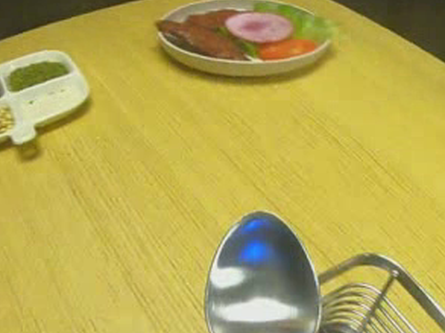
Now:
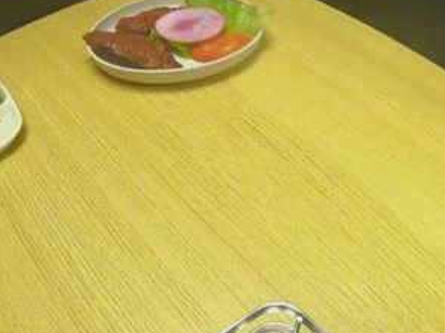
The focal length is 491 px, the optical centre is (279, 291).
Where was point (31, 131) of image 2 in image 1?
[95, 102]
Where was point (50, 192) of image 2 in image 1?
[113, 160]
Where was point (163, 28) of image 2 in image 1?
[233, 26]
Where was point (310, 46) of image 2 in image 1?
[371, 61]
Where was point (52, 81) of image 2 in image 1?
[118, 61]
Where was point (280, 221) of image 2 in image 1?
[346, 210]
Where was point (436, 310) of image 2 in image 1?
out of view
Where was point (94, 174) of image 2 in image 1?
[161, 148]
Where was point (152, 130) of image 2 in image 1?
[221, 115]
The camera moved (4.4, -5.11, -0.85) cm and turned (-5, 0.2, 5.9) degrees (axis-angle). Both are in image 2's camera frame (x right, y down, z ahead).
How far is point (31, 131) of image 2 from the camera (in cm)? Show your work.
Match in image 1: (95, 102)
Lens distortion: too large to triangulate
Depth by eye ≈ 44.8 cm
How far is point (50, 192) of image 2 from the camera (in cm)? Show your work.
Match in image 1: (113, 160)
Lens distortion: too large to triangulate
Depth by eye ≈ 40.9 cm
